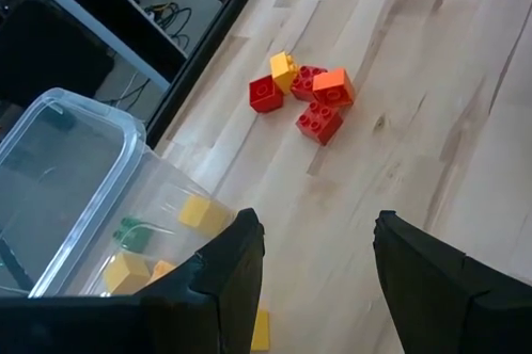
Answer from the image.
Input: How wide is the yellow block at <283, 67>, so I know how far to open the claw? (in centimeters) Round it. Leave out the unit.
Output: 3
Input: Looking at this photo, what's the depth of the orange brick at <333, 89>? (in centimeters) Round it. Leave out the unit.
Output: 33
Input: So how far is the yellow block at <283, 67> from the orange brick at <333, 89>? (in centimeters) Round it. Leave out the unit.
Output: 7
